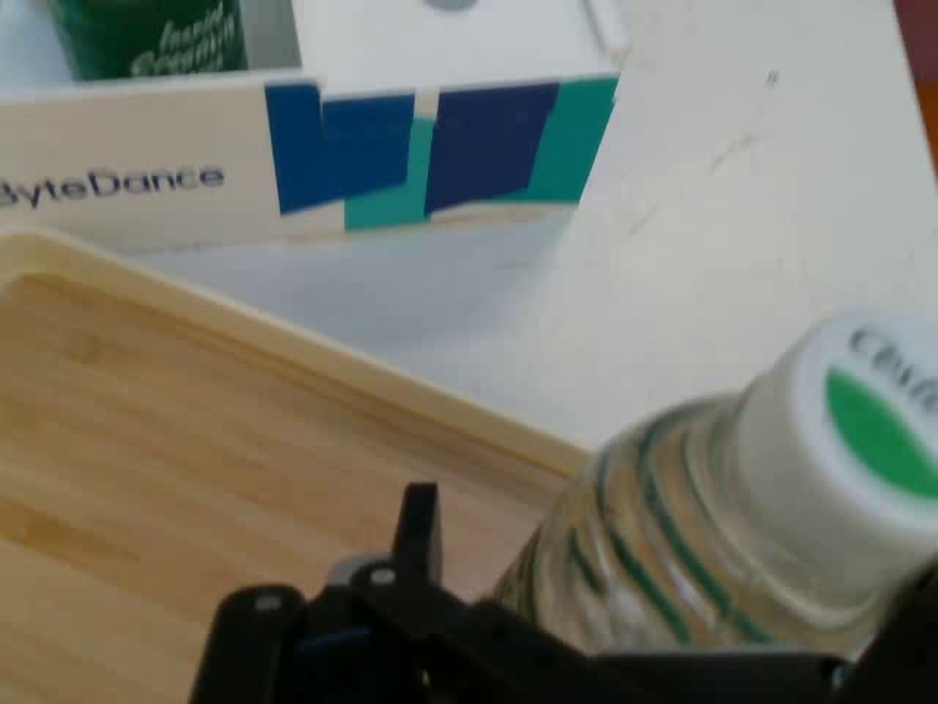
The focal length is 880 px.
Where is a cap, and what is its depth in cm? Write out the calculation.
Pixel: (839, 424)
Endpoints: (836, 317), (836, 591)
Apparent size = 591 - 317 = 274 px
Physical size: about 3.8 cm
Distance from the camera = focal length * physical size / apparent size = 880 * 3.8 / 274 = 12.2 cm
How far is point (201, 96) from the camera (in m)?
0.27
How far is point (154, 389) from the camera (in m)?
0.30
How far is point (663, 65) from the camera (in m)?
0.41
